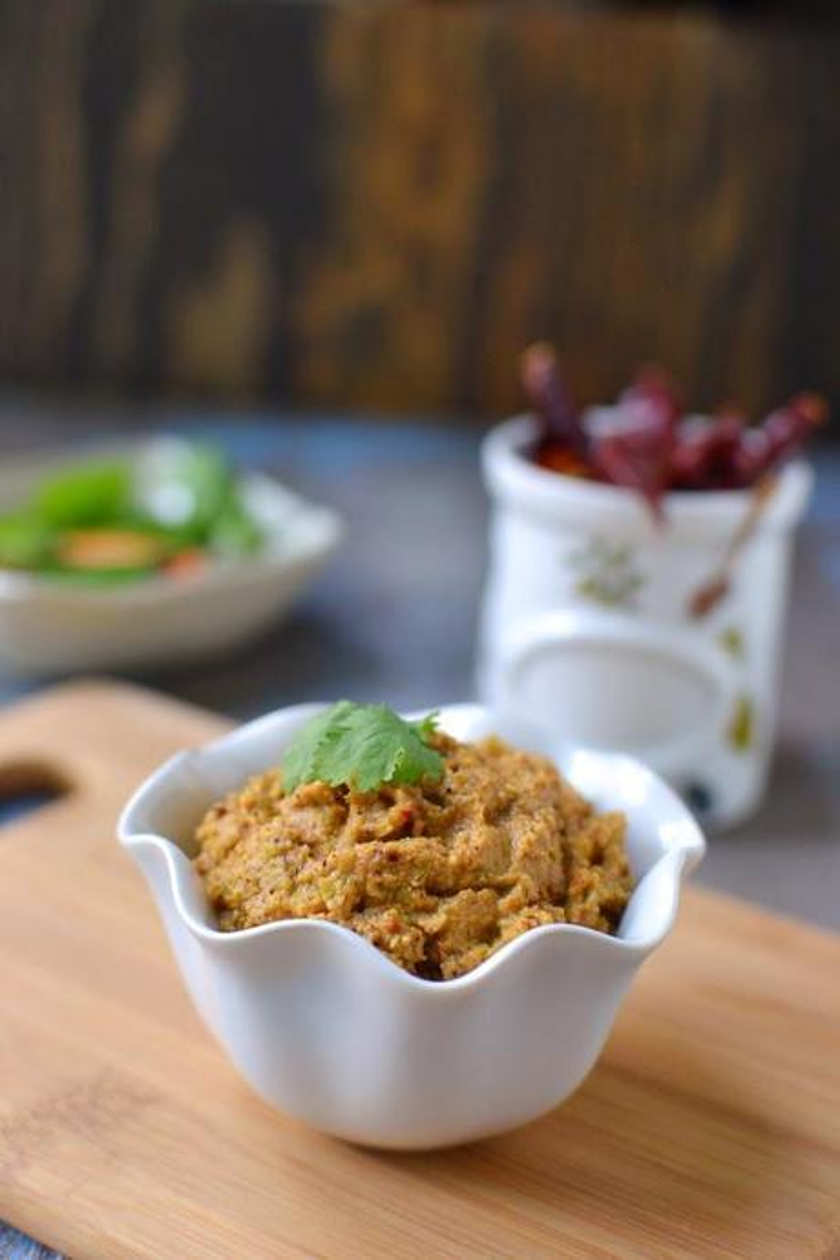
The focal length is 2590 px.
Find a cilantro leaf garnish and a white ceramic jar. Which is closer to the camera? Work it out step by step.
Cilantro leaf garnish: pixel (362, 749), depth ≈ 49.0 cm
White ceramic jar: pixel (640, 621), depth ≈ 64.0 cm
Comparison: 49.0 < 64.0
Answer: cilantro leaf garnish
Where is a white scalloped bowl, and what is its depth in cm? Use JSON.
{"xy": [382, 1012], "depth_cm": 46.1}
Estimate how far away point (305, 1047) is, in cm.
47.2
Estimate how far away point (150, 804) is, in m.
0.511
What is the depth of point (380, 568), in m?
0.869
